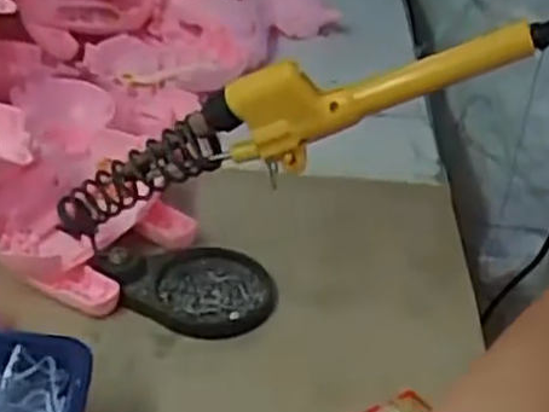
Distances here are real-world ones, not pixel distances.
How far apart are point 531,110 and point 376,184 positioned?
0.292m

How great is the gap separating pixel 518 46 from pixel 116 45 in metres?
0.335

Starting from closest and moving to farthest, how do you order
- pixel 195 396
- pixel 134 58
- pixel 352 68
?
pixel 195 396 < pixel 134 58 < pixel 352 68

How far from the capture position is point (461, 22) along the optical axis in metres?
0.950

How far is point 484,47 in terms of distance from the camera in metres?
0.384

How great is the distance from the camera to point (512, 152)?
83.7 centimetres

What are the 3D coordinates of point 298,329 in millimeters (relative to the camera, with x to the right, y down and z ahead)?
(13, 67, 458)

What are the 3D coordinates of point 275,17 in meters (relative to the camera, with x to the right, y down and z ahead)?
(0.001, -0.159, 0.729)

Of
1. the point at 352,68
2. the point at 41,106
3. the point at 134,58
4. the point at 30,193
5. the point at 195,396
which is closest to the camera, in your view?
the point at 195,396

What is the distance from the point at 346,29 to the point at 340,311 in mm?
369

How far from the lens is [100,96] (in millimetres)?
549

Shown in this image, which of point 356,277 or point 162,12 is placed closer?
point 356,277

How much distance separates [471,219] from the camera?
86.9 cm

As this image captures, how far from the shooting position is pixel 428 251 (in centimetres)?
51.9

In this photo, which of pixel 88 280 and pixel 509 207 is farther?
pixel 509 207

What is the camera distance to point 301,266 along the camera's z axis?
514mm

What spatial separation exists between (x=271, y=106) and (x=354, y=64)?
43.8 cm

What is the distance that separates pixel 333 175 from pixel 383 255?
9.3 cm

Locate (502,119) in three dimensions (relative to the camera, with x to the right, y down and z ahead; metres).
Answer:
(0.219, -0.084, 0.815)

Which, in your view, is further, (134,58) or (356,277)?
(134,58)

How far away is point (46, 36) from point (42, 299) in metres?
0.238

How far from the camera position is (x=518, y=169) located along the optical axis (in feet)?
2.790

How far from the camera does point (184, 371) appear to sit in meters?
0.441
